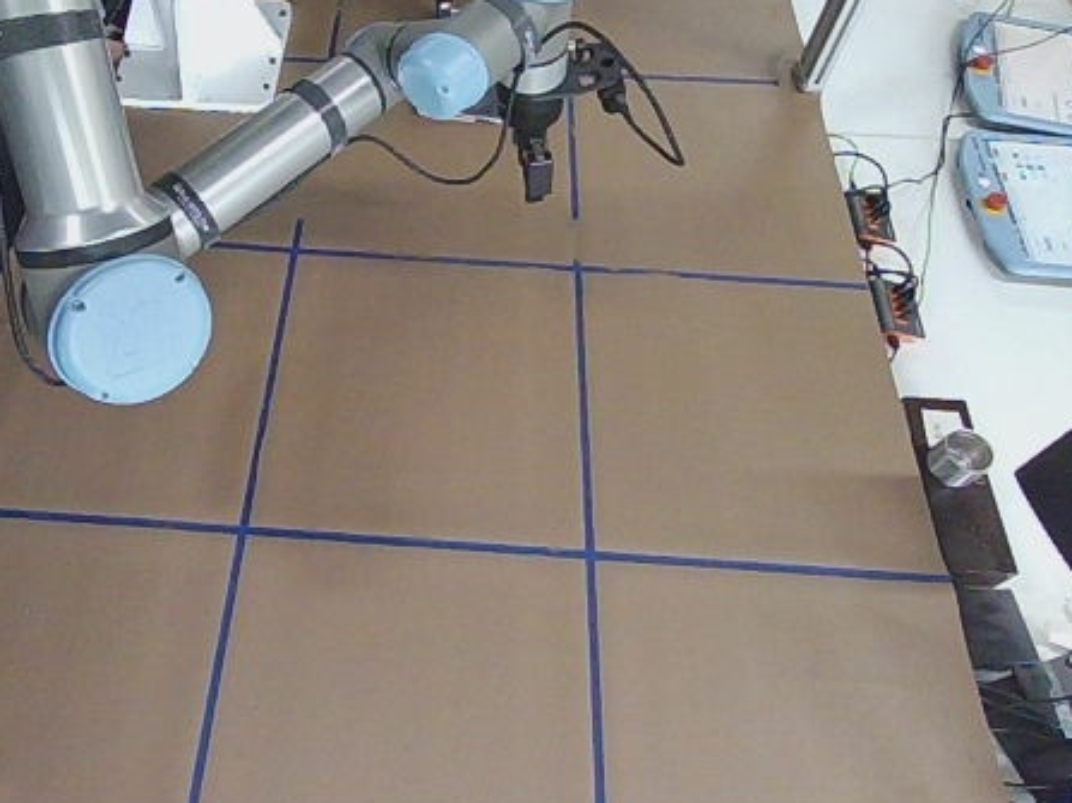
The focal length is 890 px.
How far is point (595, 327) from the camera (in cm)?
118.4
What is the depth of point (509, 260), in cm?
124.9
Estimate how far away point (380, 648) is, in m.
0.952
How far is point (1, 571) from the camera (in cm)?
100.0
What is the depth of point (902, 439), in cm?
109.1
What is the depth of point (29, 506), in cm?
104.2
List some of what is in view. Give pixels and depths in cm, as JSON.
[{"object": "small metal cup", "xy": [955, 459], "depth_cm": 108.6}, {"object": "orange black connector strip", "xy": [895, 303], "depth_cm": 128.4}]
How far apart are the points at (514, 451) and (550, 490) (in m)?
0.063
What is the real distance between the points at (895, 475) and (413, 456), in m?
0.578
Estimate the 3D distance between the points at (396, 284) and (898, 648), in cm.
72.2
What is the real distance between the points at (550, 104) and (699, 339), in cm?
42.3
